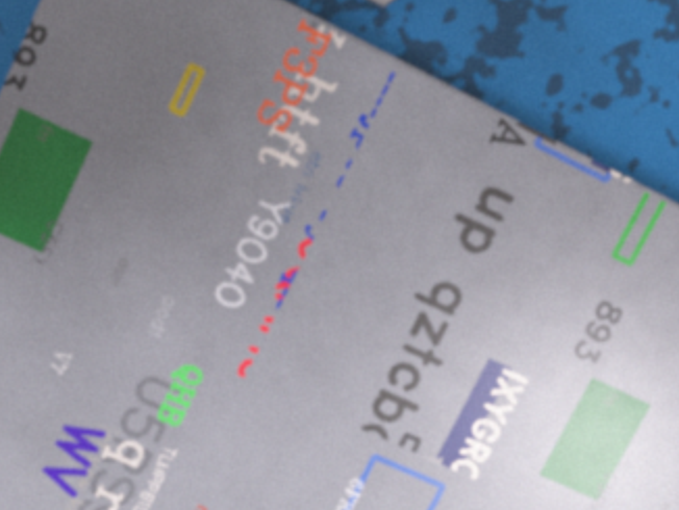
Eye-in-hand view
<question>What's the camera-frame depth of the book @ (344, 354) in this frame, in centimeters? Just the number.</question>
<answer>19.9</answer>
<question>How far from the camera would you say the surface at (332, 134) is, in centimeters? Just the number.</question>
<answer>18.9</answer>
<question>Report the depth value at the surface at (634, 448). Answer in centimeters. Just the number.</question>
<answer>20.2</answer>
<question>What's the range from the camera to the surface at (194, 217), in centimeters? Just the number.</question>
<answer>19.4</answer>
